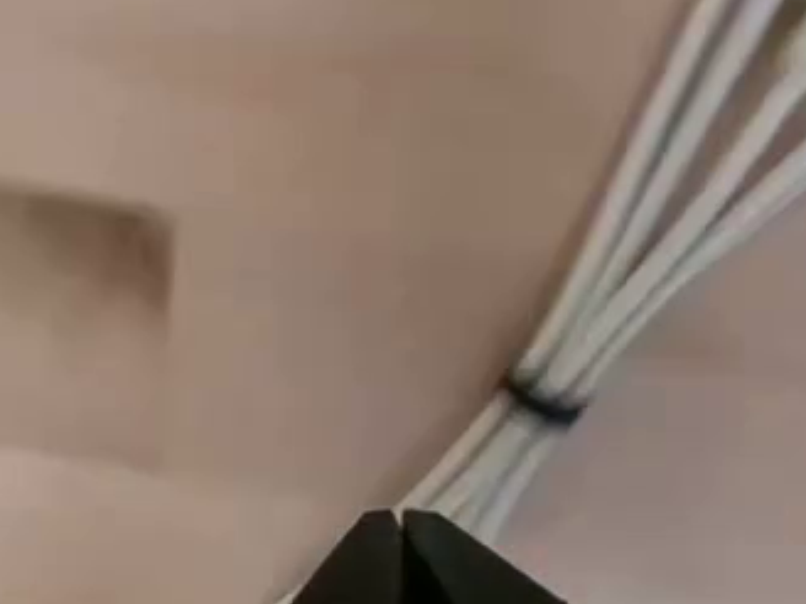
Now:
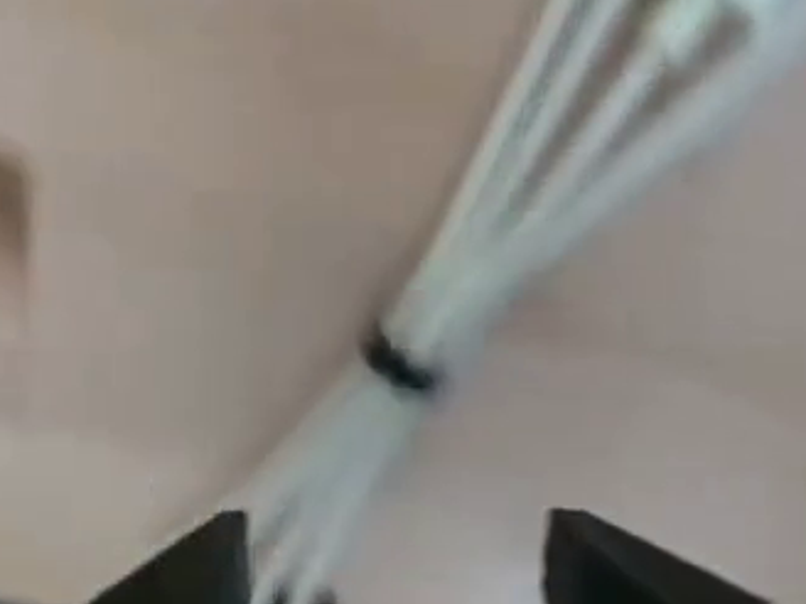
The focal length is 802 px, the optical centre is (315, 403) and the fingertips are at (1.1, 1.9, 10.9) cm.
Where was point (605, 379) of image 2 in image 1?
[744, 396]
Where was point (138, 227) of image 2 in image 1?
[272, 274]
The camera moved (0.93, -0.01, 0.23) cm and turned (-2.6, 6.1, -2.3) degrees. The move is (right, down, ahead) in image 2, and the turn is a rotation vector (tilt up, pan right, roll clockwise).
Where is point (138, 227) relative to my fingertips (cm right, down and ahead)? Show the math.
In image 1: (272, 274)
Lens distortion: small
Without the rotation = (272, 274) rotated by (2.6, -6.1, 2.3) degrees = (191, 231)
Disparity in x = 191 - 138 = 53 px
Pixels from centre = 191 - 315 = -124 px
Depth = (focal length · move right - pixels from centre · move ahead) / disparity = (802 · 0.93 - (-124) · 0.23) / 53 = (745.86 - (-28.52)) / 53 = 774.38 / 53 = 14.6 cm
Right of the camera = (x - centre x) · depth / focal length = (138 - 315) · 14.6 / 802 = -3.2 cm
Down from the camera = (y - centre y) · depth / focal length = (227 - 403) · 14.6 / 802 = -3.2 cm
Offset = (right, down, depth) - fingertips = (-3.2, -3.2, 14.6) - (1.1, 1.9, 10.9) = (-4.3, -5.1, 3.7) cm
Between the fingers? no
